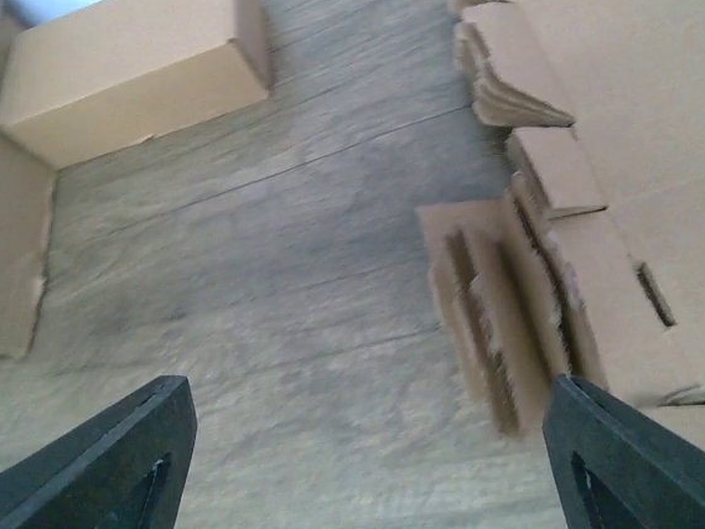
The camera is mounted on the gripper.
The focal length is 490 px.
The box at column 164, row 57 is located eleven inches from the end effector's fingertips.
